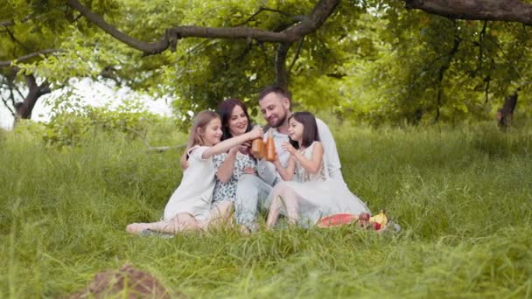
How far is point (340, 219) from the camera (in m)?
4.914
